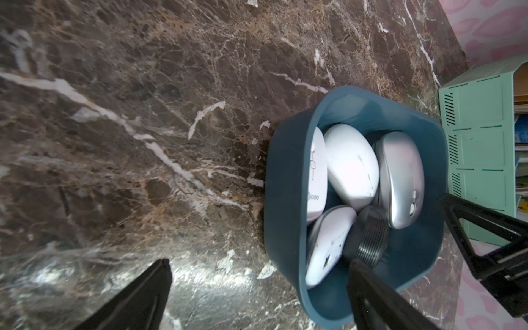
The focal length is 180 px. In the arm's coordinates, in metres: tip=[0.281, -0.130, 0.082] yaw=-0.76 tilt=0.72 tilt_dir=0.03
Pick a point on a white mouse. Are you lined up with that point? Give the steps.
White mouse: at (351, 156)
Going straight down, the gripper lands at: (215, 231)
Gap right in the image ≈ 0.129 m
Gap up in the image ≈ 0.059 m
Image right, in the arm's axes = (cos(yaw), sin(yaw)) = (cos(-0.76), sin(-0.76)) = (0.725, -0.689)
Image up, in the arm's axes = (-sin(yaw), cos(yaw)) = (0.689, 0.725)
Move = gap right · image right + gap up · image up = 0.129 · (0.725, -0.689) + 0.059 · (0.689, 0.725) = (0.134, -0.046) m
Target = tip + move = (0.281, -0.130) + (0.134, -0.046) = (0.415, -0.176) m
Distance to move = √(0.134² + (-0.046)²) = 0.142 m
Lined up (within 0.02 m)? 0.142 ≥ 0.02, so no
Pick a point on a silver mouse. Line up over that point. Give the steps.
Silver mouse: at (398, 196)
Going straight down, the gripper lands at: (215, 231)
Gap right in the image ≈ 0.201 m
Gap up in the image ≈ 0.016 m
Image right, in the arm's axes = (cos(yaw), sin(yaw)) = (cos(-0.76), sin(-0.76)) = (0.725, -0.689)
Image up, in the arm's axes = (-sin(yaw), cos(yaw)) = (0.689, 0.725)
Move = gap right · image right + gap up · image up = 0.201 · (0.725, -0.689) + 0.016 · (0.689, 0.725) = (0.157, -0.127) m
Target = tip + move = (0.281, -0.130) + (0.157, -0.127) = (0.438, -0.257) m
Distance to move = √(0.157² + (-0.127)²) = 0.202 m
Lined up to begin with (within 0.02 m)? 0.202 ≥ 0.02, so no
